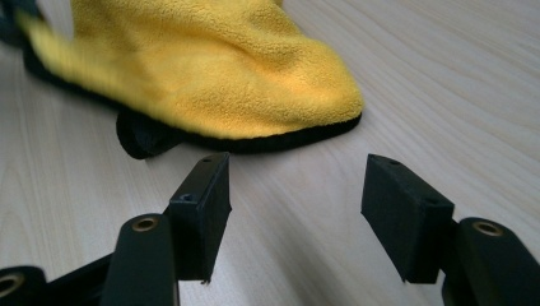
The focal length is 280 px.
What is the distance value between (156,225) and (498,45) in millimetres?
252

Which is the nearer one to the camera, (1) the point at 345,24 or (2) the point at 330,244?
(2) the point at 330,244

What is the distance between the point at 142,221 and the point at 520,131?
0.203 meters

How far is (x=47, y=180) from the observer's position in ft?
0.606

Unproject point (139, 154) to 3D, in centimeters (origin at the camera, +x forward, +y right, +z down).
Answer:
(18.0, -8.5, 0.1)

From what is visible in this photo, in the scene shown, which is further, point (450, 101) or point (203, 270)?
point (450, 101)

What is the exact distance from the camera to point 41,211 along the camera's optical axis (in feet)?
0.566

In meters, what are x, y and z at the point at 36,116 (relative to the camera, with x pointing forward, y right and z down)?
(0.220, -0.187, -0.029)

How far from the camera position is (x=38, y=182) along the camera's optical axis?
184mm

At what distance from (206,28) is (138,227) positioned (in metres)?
0.148

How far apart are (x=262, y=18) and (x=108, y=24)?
4.37 inches

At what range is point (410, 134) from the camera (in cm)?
16.9

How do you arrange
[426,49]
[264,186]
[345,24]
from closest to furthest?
[264,186] < [426,49] < [345,24]

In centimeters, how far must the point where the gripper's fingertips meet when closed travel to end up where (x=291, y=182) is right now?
5.1

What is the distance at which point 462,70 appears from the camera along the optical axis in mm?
190

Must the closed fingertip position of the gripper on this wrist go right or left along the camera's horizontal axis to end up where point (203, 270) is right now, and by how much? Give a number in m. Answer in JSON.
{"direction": "left", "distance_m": 0.026}

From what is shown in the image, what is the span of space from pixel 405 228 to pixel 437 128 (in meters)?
0.122

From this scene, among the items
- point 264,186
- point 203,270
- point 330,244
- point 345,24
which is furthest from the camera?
point 345,24

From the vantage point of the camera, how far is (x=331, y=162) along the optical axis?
0.166 metres

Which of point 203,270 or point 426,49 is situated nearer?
point 203,270

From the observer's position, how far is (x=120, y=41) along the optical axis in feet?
0.657

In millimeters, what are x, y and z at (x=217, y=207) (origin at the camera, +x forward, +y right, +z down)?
(83, -16, 16)

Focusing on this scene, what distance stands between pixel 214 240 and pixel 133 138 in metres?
0.125

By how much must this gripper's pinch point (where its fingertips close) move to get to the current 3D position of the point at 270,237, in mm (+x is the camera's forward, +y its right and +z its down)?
(35, -8, 39)

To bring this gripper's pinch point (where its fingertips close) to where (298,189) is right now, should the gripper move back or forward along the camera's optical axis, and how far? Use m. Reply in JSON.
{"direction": "forward", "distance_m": 0.047}

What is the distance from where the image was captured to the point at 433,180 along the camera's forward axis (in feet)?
0.500

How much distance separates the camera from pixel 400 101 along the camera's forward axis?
0.184 metres
